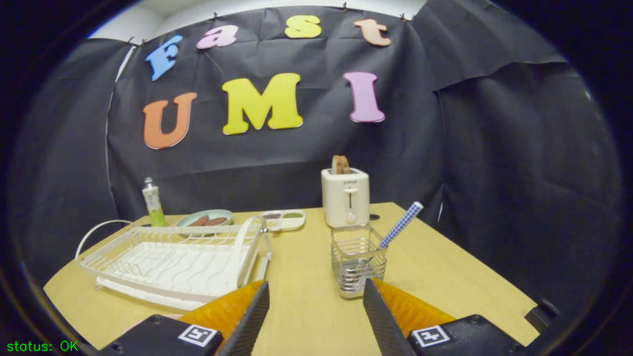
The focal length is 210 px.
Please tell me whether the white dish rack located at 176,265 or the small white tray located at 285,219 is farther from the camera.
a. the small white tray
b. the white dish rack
a
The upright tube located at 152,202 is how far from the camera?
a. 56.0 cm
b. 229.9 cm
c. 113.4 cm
a
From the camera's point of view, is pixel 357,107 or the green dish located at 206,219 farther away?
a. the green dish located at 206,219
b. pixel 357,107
b
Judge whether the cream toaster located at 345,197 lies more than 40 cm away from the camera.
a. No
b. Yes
b
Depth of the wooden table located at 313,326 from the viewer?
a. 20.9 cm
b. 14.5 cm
a
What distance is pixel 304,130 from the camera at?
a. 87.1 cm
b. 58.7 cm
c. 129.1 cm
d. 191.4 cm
a
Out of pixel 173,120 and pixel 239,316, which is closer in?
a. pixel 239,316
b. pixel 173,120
a
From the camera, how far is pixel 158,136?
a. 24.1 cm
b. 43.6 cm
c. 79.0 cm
c
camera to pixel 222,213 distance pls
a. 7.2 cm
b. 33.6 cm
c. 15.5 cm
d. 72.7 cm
d
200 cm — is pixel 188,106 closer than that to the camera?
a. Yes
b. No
a
